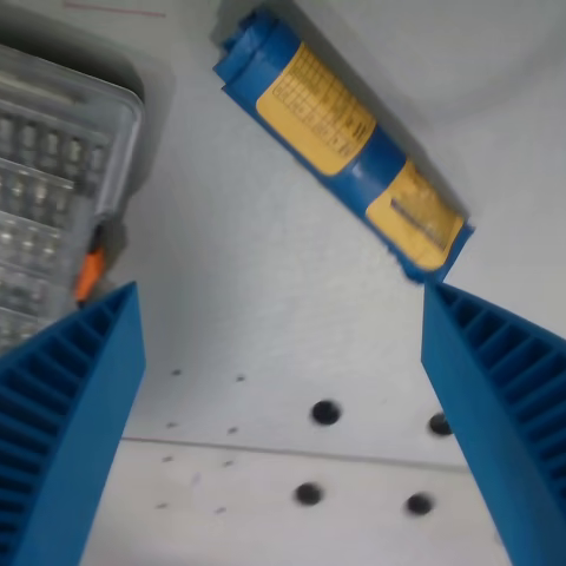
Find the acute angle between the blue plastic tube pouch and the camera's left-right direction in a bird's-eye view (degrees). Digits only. 45
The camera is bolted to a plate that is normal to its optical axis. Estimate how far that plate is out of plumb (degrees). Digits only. 66
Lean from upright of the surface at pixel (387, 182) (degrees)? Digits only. 82
